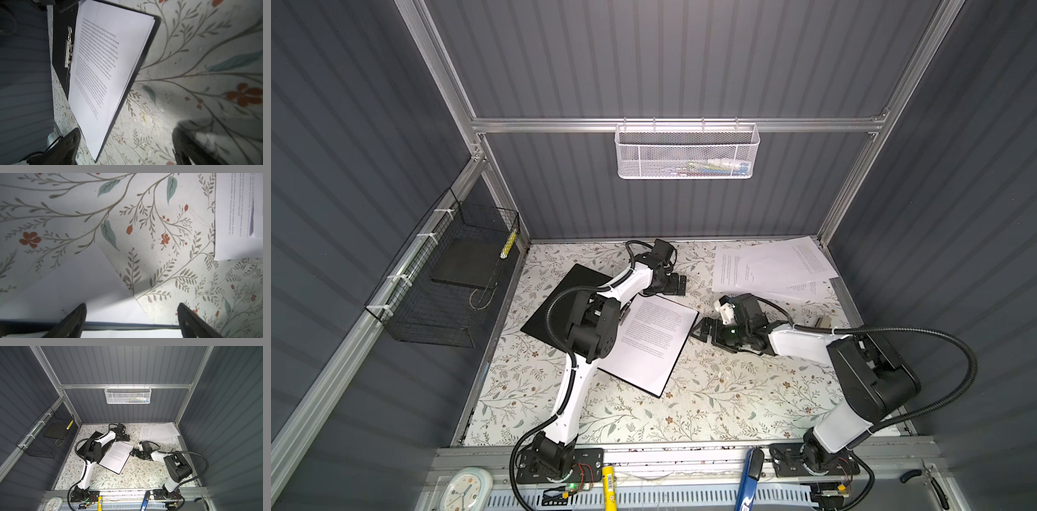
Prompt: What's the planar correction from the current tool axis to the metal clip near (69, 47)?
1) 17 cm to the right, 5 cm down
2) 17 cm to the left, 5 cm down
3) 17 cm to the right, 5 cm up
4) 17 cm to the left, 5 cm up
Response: 4

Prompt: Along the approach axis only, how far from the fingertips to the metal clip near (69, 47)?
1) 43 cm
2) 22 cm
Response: 2

